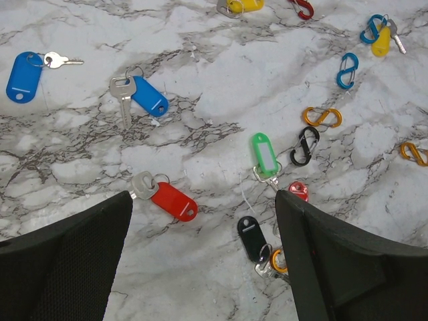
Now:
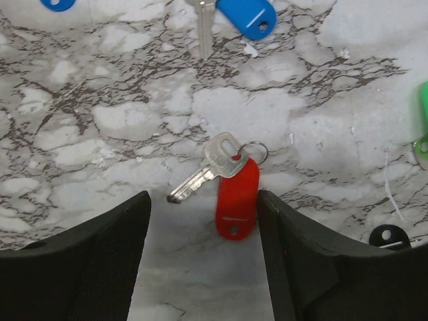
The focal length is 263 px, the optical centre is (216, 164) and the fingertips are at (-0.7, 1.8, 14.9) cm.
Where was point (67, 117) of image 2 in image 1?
[31, 172]
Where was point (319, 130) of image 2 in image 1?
[200, 165]
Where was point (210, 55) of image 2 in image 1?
[130, 126]
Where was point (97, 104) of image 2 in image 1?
[54, 162]
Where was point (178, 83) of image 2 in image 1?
[110, 144]
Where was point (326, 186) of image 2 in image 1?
[209, 198]
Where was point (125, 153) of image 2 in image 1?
[77, 192]
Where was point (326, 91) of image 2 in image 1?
[202, 143]
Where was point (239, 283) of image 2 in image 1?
[162, 267]
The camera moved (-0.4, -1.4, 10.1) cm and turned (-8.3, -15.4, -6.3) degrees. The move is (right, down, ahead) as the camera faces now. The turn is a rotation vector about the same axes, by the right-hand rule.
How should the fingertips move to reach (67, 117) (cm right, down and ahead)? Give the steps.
Match in image 1: (31, 172)
Lens distortion: small
With the camera's turn undone = (31, 172) rotated by (8.3, 15.4, 6.3) degrees = (123, 121)
Disparity in x = 123 - 67 = 56 px
Pixels from centre = 123 - 216 = -93 px
Depth = (focal length × move right - pixels from centre × move ahead) / disparity = (263 × (-0.4) - (-93) × 10.1) / 56 = (-105.2 - (-939.3)) / 56 = 834.1 / 56 = 14.9 cm
Right of the camera = (x - centre x) × depth / focal length = (67 - 216) × 14.9 / 263 = -8.4 cm
Down from the camera = (y - centre y) × depth / focal length = (117 - 164) × 14.9 / 263 = -2.7 cm
Offset = (right, down, depth) - fingertips = (-8.4, -2.7, 14.9) - (-0.7, 1.8, 14.9) = (-7.7, -4.5, 0.0) cm
Between the fingers? no
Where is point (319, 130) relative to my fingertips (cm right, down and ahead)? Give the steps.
Match in image 1: (200, 165)
Lens distortion: small
With the camera's turn undone = (200, 165) rotated by (8.3, 15.4, 6.3) degrees = (274, 128)
Disparity in x = 274 - 319 = -45 px
Pixels from centre = 274 - 216 = 58 px
Depth = (focal length × move right - pixels from centre × move ahead) / disparity = (263 × (-0.4) - 58 × 10.1) / (-45) = (-105.2 - 585.8) / (-45) = -691 / (-45) = 15.4 cm
Right of the camera = (x - centre x) × depth / focal length = (319 - 216) × 15.4 / 263 = 6.0 cm
Down from the camera = (y - centre y) × depth / focal length = (130 - 164) × 15.4 / 263 = -2.0 cm
Offset = (right, down, depth) - fingertips = (6.0, -2.0, 15.4) - (-0.7, 1.8, 14.9) = (6.7, -3.8, 0.5) cm
Between the fingers? no
